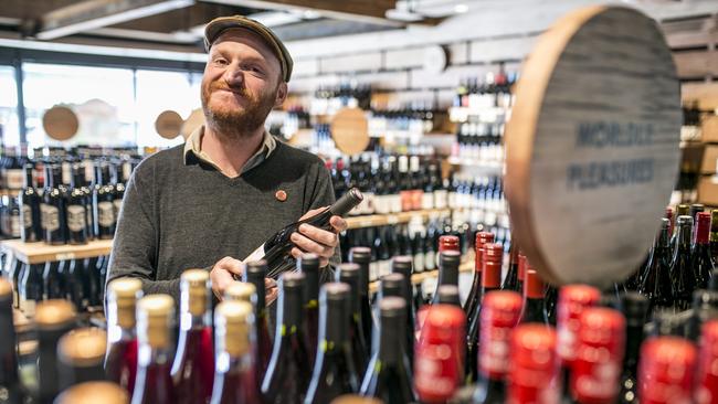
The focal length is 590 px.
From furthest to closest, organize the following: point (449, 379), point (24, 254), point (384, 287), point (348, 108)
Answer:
point (348, 108)
point (24, 254)
point (384, 287)
point (449, 379)

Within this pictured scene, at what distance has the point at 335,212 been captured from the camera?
1420 millimetres

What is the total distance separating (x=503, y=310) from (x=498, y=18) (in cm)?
568

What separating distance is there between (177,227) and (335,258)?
1.59 ft

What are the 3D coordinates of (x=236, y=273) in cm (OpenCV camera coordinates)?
(-28, 16, 134)

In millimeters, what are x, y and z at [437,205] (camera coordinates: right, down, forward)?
(555, 27, 4141)

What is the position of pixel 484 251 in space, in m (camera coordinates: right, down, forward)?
(0.21, 0.08, 1.01)

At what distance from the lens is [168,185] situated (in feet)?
5.78

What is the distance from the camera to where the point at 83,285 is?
137 inches

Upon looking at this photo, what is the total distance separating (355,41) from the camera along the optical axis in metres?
7.39

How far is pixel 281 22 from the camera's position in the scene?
24.4ft

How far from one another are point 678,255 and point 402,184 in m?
2.80

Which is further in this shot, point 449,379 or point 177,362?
point 177,362

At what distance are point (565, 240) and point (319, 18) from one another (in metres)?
7.30

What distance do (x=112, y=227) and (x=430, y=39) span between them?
4.45 meters

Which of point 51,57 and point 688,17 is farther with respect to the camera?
point 51,57

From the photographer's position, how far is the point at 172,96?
9703 mm

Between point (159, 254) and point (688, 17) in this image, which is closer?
point (159, 254)

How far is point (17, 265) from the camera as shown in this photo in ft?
11.8

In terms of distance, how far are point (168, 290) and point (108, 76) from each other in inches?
330

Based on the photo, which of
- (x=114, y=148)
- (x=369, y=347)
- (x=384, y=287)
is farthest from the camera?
(x=114, y=148)

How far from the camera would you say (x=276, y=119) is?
28.1 feet

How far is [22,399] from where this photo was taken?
31.4 inches
